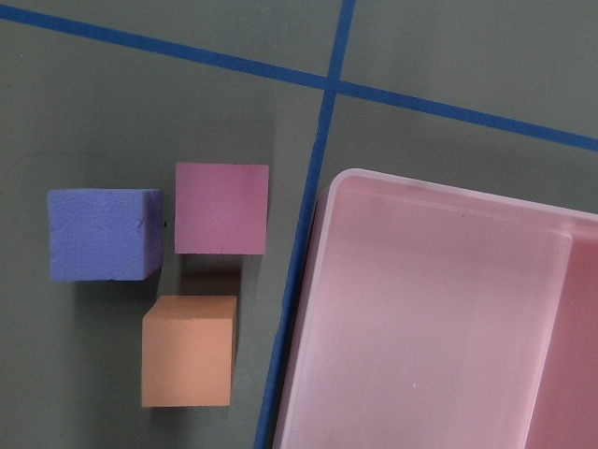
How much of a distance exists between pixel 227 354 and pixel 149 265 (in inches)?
3.19

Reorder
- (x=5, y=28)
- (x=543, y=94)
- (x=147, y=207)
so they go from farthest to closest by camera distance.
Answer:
1. (x=543, y=94)
2. (x=5, y=28)
3. (x=147, y=207)

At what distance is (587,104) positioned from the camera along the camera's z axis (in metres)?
0.365

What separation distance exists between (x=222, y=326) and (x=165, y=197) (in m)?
0.115

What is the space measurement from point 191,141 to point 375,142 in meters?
0.147

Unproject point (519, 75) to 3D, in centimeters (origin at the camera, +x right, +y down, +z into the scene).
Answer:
(18.2, -12.2, 35.7)

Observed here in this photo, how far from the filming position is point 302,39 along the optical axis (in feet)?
1.105

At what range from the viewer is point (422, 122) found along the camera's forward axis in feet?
1.156

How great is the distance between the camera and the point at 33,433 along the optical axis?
34.4 centimetres

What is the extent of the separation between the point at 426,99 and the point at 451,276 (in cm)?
14.8

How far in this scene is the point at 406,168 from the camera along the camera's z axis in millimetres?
355

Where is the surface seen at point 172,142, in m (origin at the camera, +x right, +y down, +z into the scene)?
(-0.098, -0.062, 0.335)

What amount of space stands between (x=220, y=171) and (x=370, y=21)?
176 mm

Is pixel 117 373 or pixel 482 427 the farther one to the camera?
pixel 482 427

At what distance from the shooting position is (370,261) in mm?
355

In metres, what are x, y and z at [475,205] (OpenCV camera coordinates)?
(0.138, -0.014, 0.338)

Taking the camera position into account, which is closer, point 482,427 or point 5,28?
point 5,28

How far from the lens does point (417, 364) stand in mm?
367

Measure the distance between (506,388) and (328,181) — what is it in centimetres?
24.1

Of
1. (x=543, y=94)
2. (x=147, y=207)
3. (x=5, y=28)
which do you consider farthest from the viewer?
(x=543, y=94)

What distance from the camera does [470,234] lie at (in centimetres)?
36.2

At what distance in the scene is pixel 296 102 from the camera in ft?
1.119

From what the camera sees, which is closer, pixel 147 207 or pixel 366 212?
pixel 147 207
